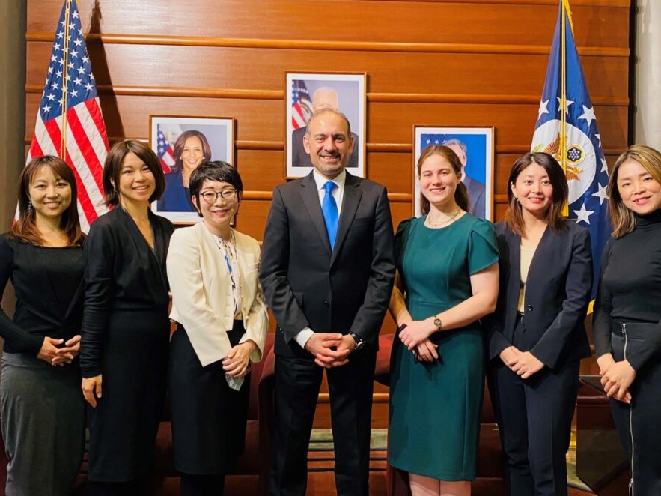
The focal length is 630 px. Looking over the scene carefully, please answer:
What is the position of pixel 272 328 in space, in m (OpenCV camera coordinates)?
(-0.38, 0.52, 4.11)

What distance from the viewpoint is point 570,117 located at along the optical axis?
3.99 m

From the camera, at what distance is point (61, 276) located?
7.68 feet

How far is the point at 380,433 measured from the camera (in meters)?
3.89

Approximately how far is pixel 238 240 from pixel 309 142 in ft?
1.52

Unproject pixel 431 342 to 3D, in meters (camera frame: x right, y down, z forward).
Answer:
(0.37, 0.35, 2.34)

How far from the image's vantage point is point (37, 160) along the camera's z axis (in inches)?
96.3

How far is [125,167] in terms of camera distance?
2.38 meters

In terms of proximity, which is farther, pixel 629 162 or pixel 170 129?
pixel 170 129

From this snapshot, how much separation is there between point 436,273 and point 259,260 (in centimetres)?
68

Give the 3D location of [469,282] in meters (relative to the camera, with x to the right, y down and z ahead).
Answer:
(0.52, 0.13, 2.35)

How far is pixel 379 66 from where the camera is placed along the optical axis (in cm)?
420

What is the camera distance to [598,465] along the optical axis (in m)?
2.96

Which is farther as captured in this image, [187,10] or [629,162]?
[187,10]

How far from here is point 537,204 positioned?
2.36 metres

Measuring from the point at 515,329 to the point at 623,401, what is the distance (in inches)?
16.9

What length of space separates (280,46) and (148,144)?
3.52 feet

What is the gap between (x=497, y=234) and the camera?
245 centimetres

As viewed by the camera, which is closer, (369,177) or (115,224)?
(115,224)

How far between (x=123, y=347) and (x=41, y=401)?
372mm

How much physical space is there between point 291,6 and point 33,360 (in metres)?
2.86
